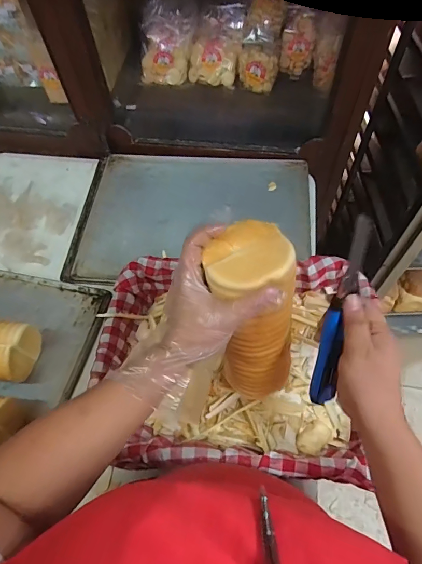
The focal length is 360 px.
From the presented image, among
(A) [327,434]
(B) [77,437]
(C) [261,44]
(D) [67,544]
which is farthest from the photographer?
(C) [261,44]

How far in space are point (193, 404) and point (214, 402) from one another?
3.1cm

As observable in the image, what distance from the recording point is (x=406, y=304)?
45.27 inches

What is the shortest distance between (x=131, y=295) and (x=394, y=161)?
718 mm

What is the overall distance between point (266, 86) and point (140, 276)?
49.6 centimetres

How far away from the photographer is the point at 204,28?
0.783 m

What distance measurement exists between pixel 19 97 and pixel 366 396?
1098 millimetres

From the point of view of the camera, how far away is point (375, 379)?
327 mm

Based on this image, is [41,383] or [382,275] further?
[382,275]

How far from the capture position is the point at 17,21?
2.287 ft

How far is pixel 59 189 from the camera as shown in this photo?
0.794 metres

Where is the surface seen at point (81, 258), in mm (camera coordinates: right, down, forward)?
(-255, -47, 717)

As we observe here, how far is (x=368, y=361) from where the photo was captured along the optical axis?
330 millimetres

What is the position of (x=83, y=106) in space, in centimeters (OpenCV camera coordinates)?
(-26.6, -36.6, 75.8)

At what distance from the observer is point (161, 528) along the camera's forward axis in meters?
0.216

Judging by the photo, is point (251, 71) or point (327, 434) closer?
point (327, 434)

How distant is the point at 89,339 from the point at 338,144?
624 millimetres

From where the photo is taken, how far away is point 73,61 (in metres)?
0.687

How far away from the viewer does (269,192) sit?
769mm

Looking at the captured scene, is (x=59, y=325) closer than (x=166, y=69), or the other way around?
(x=59, y=325)

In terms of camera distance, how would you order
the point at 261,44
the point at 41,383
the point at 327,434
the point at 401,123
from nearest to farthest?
the point at 327,434, the point at 41,383, the point at 261,44, the point at 401,123

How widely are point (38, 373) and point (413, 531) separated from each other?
542 millimetres

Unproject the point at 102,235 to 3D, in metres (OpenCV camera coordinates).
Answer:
(-0.217, -0.094, 0.730)
